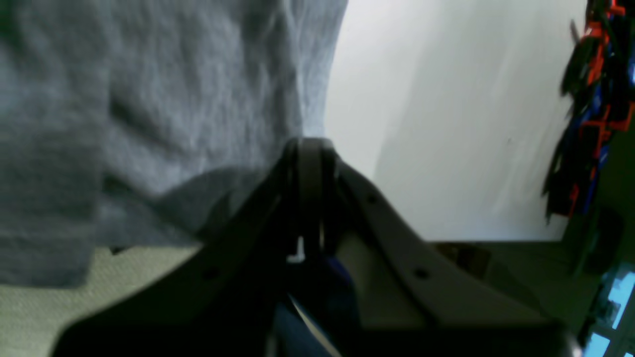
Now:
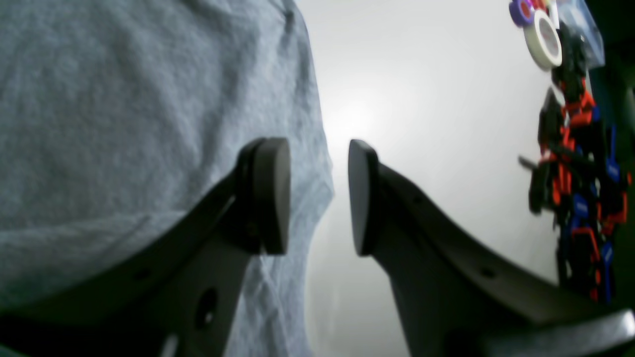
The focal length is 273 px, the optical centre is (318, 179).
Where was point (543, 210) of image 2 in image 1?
[567, 94]
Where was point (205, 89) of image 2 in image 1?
out of view
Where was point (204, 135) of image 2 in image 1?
out of view
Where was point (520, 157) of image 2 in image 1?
[572, 23]
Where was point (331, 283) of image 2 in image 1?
[365, 75]
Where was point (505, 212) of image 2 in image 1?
[540, 81]
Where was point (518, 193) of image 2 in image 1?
[556, 64]
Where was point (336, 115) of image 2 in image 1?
out of view
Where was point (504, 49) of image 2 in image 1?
out of view
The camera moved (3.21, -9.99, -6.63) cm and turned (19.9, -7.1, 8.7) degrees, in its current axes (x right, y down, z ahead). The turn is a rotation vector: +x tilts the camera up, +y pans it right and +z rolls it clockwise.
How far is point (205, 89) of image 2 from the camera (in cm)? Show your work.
Same point in image 1: out of view, so can't triangulate
Estimated depth ≈ 20.0 cm
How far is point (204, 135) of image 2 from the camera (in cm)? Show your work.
Same point in image 1: out of view, so can't triangulate
Estimated depth ≈ 19.5 cm
